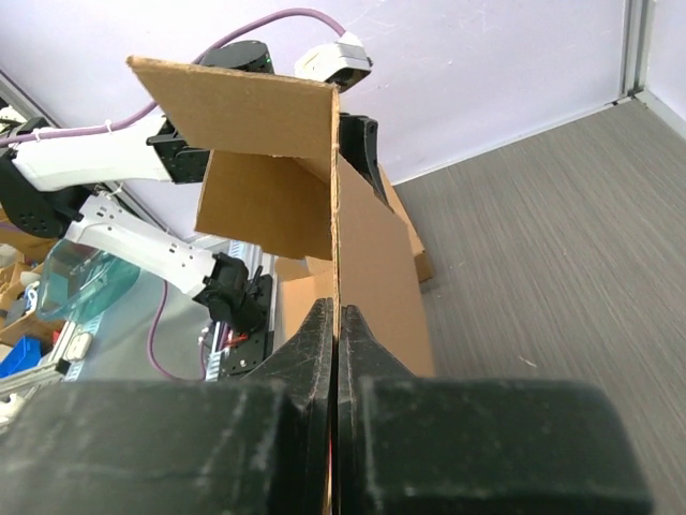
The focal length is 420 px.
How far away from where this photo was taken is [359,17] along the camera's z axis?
0.678 meters

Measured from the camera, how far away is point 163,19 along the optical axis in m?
0.650

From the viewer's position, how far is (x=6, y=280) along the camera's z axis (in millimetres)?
1164

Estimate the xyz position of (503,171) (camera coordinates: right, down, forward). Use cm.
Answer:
(28.3, -15.3, 74.7)

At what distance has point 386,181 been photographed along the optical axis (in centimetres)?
75.7

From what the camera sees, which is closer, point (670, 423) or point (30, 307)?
point (670, 423)

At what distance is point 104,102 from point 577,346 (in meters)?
0.842

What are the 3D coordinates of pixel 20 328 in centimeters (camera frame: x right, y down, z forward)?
(-77.9, 17.3, 99.9)

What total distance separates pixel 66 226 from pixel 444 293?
52.7 centimetres

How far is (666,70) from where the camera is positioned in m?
0.683

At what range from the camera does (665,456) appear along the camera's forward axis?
0.413m

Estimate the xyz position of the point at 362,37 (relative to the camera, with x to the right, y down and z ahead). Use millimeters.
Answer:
(31, -369, 700)

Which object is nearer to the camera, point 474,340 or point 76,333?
point 474,340

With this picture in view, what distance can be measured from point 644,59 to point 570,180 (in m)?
0.274

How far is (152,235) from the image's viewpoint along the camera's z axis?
600 mm

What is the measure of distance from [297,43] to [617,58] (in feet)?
1.865

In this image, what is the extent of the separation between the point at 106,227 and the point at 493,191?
0.606m

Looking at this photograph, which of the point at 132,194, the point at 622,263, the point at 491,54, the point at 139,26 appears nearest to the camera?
the point at 622,263

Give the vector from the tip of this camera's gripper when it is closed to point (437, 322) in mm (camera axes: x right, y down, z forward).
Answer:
(138, 77, 460)

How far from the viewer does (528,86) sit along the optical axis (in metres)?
0.772

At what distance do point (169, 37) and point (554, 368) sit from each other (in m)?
0.743

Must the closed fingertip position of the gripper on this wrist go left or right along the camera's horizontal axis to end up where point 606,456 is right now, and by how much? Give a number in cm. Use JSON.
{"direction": "right", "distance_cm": 2.2}

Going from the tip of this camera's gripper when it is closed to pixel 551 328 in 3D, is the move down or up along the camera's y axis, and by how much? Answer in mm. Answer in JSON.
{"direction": "down", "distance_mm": 74}

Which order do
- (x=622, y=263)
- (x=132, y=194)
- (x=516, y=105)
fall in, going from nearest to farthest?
(x=622, y=263)
(x=516, y=105)
(x=132, y=194)

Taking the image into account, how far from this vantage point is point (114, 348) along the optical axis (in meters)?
0.870

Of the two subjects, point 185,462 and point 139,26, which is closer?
point 185,462

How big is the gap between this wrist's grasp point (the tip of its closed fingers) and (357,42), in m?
0.286
